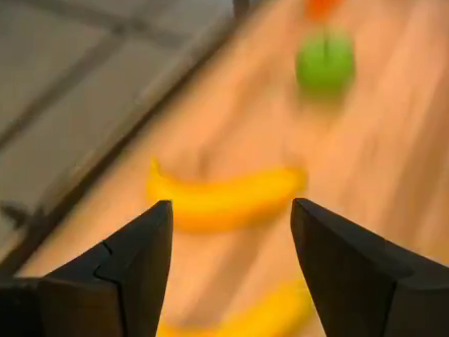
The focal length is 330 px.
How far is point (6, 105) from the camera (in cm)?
203.6
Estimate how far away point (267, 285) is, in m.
0.332
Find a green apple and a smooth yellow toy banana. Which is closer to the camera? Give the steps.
Green apple: at (324, 56), depth ≈ 42.0 cm
Smooth yellow toy banana: at (216, 206), depth ≈ 35.9 cm
Compare the depths: 35.9 < 42.0
Closer: smooth yellow toy banana
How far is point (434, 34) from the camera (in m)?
0.501
